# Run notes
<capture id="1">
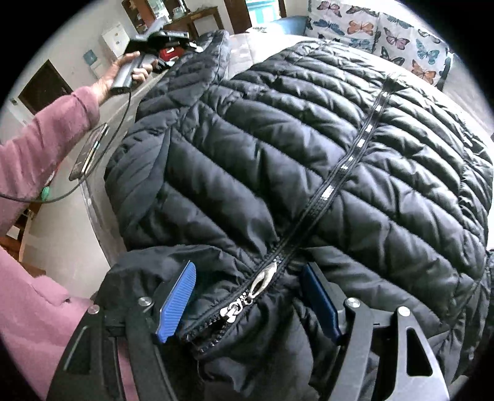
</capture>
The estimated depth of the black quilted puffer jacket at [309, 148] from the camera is 14 cm.
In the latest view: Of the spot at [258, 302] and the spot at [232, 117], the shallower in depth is the spot at [258, 302].
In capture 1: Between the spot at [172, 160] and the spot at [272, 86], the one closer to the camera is the spot at [172, 160].
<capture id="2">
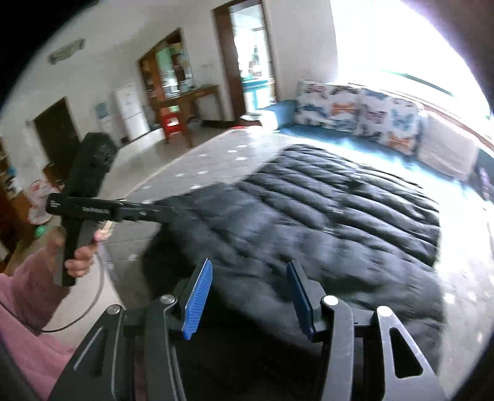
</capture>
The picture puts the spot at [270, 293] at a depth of 19 cm.
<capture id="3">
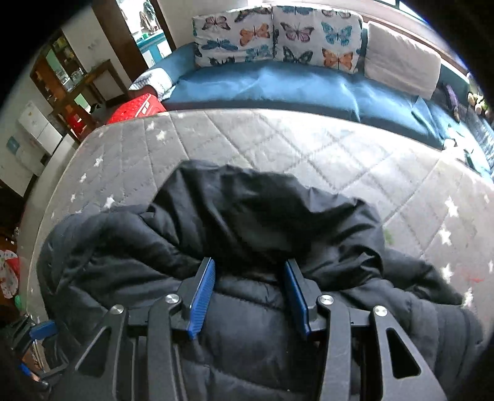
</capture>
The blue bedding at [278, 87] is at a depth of 71 cm.
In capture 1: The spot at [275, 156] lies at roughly 15 cm from the camera.
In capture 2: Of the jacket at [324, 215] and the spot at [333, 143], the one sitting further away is the spot at [333, 143].
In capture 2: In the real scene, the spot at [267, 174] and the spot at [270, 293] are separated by 26 cm, point to point.
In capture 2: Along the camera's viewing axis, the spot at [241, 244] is 25 cm out.
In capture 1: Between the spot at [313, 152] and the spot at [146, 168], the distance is 15 cm.
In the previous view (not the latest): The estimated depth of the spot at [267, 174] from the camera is 39 cm.
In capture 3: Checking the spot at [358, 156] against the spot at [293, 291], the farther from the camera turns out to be the spot at [358, 156].
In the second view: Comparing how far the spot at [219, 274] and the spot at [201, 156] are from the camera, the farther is the spot at [201, 156].
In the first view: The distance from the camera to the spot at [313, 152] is 14 cm.
